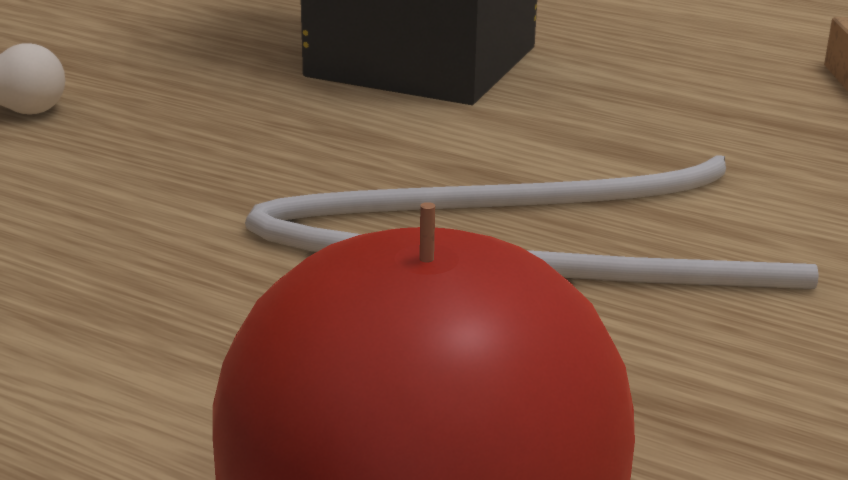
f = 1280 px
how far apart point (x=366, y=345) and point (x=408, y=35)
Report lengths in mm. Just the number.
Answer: 279
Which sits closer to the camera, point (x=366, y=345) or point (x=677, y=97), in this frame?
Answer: point (x=366, y=345)
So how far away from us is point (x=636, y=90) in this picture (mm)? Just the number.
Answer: 488
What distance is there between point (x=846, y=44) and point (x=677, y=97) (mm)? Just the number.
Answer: 70
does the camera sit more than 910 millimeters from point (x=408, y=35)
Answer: no
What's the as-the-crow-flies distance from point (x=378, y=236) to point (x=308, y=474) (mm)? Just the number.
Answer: 48
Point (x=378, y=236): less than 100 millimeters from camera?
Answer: no
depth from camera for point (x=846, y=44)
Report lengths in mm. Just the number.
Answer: 490
